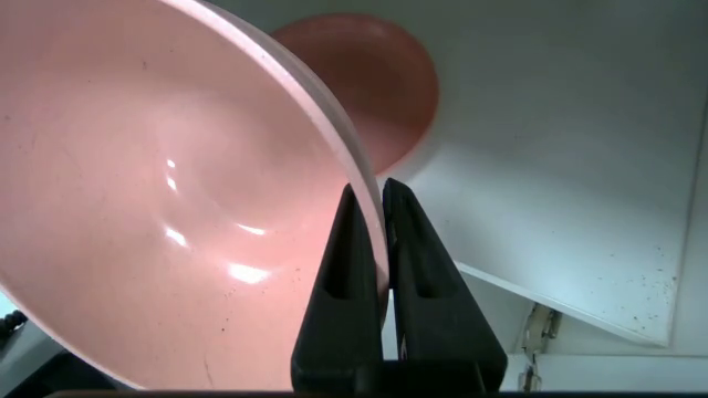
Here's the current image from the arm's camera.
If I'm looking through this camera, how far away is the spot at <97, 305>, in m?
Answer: 0.152 metres.
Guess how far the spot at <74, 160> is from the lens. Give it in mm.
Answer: 145 millimetres.
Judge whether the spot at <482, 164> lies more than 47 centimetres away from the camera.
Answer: No.
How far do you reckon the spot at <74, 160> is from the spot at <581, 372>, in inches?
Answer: 13.3 inches.
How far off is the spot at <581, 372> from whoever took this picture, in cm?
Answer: 27.1 centimetres.
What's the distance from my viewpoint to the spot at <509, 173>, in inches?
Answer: 9.7 inches.
